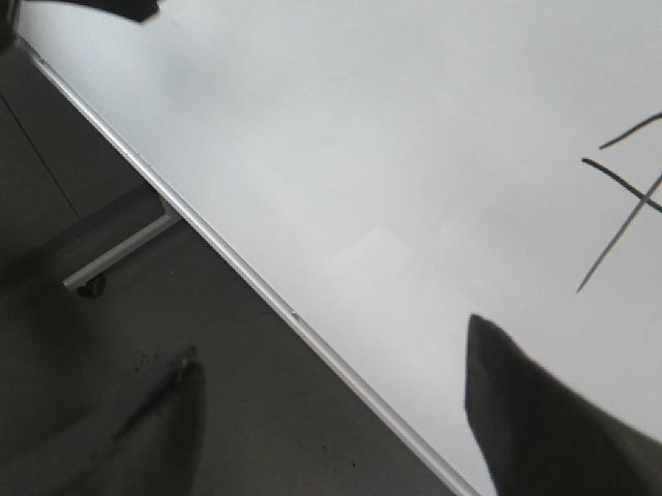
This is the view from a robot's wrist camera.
the surface at (533,467) distance from lens = 3 inches
the surface at (539,333) distance from lens = 14 inches
the surface at (106,438) distance from lens = 3 inches
the surface at (593,84) distance from lens = 12 inches
the surface at (204,354) distance from lens = 45 inches
